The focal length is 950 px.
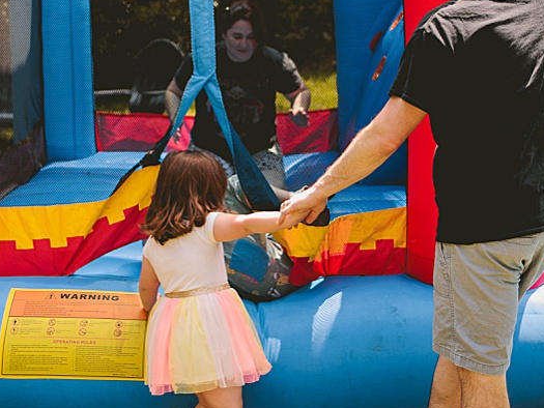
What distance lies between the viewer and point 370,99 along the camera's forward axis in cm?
472

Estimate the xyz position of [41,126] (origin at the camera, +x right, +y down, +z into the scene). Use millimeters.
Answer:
(-1184, -398, 4824)

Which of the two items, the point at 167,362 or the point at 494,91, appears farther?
the point at 167,362

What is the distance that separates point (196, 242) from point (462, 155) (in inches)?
32.7

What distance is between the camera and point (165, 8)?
33.3 ft

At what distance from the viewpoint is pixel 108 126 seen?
5377 mm

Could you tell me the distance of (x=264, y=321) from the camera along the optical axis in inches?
126

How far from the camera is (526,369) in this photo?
316 centimetres

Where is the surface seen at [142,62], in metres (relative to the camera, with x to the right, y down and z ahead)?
(-0.79, -0.86, 5.68)

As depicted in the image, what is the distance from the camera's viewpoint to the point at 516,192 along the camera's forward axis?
8.01 ft

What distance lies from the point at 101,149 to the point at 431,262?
8.49 feet

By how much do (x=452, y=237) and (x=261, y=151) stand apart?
168 centimetres

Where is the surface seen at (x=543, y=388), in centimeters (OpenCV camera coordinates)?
(87, 58, 317)

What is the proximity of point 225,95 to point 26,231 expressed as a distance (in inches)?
43.9

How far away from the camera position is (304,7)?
41.6 ft

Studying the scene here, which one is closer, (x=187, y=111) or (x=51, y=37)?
(x=187, y=111)

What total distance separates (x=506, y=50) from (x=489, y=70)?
0.21ft

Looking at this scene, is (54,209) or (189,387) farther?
(54,209)

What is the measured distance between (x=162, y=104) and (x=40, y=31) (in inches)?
40.9

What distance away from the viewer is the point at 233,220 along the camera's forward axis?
2734 millimetres

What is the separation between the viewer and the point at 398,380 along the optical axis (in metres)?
3.17

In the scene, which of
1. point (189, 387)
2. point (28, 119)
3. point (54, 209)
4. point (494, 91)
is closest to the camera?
point (494, 91)

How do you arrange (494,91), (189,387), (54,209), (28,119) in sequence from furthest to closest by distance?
(28,119)
(54,209)
(189,387)
(494,91)
